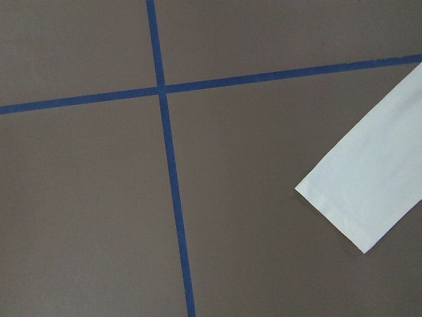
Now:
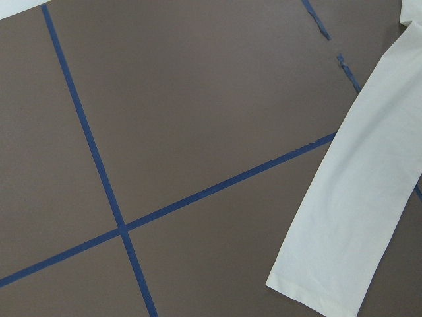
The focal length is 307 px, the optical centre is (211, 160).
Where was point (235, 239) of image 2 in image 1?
[278, 135]
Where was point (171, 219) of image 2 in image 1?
[216, 94]
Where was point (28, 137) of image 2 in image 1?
out of view
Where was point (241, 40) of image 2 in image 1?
out of view
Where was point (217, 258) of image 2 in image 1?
[254, 149]
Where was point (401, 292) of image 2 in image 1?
out of view
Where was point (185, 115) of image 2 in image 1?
out of view
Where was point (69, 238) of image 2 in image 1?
[101, 82]
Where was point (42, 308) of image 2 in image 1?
[61, 145]
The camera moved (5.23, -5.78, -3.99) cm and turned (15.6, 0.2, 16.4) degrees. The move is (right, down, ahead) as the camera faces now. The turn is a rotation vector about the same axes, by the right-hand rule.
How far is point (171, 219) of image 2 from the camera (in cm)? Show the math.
Same point in image 1: (216, 94)
Lens distortion: small
With the camera's turn undone = (216, 94) rotated by (-15.6, -0.2, -16.4) degrees = (208, 179)
Disparity in y = 179 - 219 = -40 px
Pixels from centre = 179 - 160 = 19 px
Depth = (focal length * move down - pixels from centre * move ahead) / disparity = (307 * (-5.78) - 19 * (-3.99)) / (-40) = (-1774.46 - (-75.81)) / (-40) = -1698.65 / (-40) = 42.5 cm
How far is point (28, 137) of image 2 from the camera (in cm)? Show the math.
Same point in image 1: out of view, so can't triangulate
Depth by eye ≈ 45.1 cm
